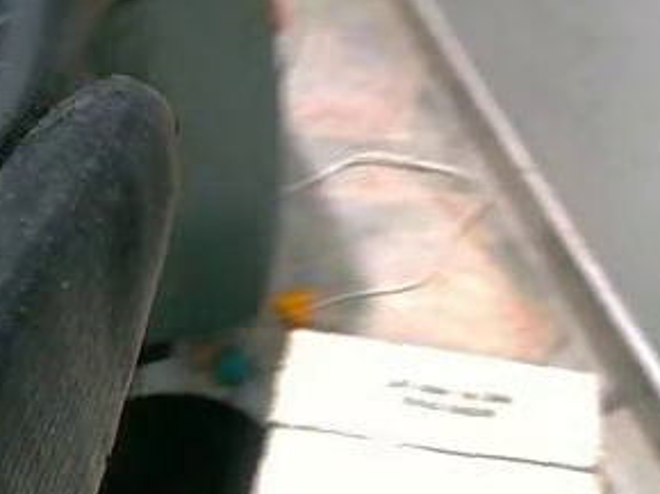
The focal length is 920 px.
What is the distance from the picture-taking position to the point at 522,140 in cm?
111.3

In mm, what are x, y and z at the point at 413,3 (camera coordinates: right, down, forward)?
(127, -371, 1378)

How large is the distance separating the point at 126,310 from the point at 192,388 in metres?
0.952

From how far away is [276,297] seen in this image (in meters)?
1.073

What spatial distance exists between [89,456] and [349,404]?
735 mm

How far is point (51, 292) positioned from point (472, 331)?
3.306 feet

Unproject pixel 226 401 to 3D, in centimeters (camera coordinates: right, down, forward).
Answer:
(-10.5, 15.7, 99.1)

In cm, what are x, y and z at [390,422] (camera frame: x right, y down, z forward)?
(5.2, 14.6, 79.8)

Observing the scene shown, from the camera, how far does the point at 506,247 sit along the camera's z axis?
3.713 feet

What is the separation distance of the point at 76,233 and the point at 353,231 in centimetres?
109.0

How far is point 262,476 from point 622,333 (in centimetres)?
41.3

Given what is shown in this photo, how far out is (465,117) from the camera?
49.49 inches

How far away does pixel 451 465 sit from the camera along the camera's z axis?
0.776 metres

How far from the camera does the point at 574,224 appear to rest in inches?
40.39

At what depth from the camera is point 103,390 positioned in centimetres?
8.5

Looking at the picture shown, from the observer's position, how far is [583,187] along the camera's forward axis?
98.2 centimetres

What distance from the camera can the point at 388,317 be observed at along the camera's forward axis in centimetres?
107.6

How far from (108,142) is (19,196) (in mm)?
13
